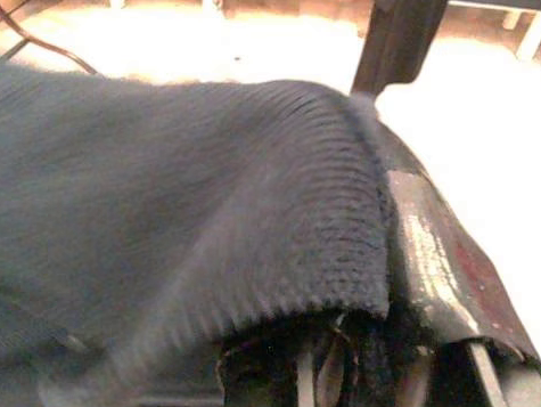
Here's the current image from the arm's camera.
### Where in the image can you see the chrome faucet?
Not in the image

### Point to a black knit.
(x=187, y=194)

